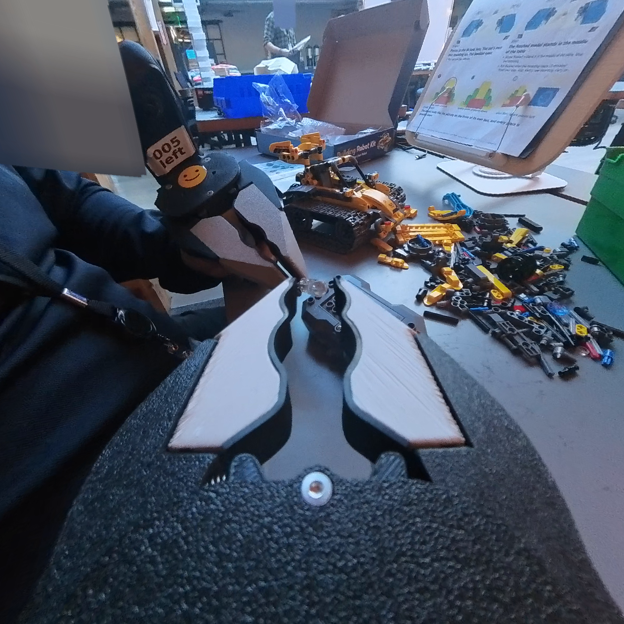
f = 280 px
Camera-to-yellow tracked toy vehicle near column 346, row 207 range in inches? No need to be exact. Return JSON.

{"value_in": 14}

Identify whichever of the point at column 266, row 415 and the point at column 176, row 50 lies farther from the camera. Return JSON.

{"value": "point at column 176, row 50"}

Give the depth of the point at column 251, row 45 relative to the camera. Report lengths in inches. No need to be exact. Return JSON.

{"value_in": 192}

Which one is less deep in the scene, the point at column 570, row 184 or the point at column 356, row 98? Return JSON.

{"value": "point at column 570, row 184"}

